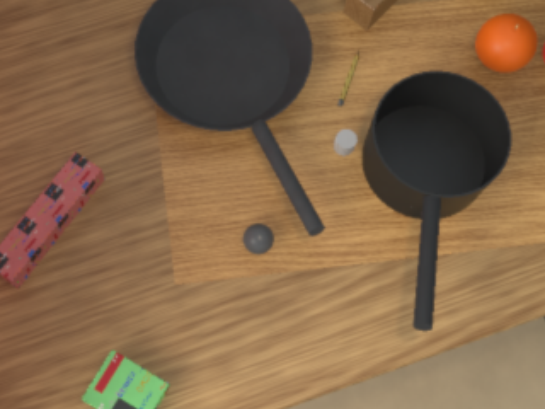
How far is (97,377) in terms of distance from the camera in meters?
1.04

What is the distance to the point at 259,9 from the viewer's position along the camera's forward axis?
124.4 cm

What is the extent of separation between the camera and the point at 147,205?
1.15 meters

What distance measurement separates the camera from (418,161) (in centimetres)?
119.3

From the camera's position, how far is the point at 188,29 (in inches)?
48.59

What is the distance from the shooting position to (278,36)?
1240 mm

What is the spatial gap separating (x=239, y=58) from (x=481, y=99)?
326 mm

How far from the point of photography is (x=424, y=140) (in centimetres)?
120.3

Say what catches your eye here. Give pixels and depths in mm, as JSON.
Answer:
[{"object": "box", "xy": [46, 220], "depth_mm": 1092}, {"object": "pan", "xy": [229, 63], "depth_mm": 1221}]

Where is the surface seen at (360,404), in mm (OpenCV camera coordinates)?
(184, 426, 1906)

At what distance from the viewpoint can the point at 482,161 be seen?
119.9 cm

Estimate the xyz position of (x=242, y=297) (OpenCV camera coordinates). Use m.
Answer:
(-0.039, 0.118, 1.119)
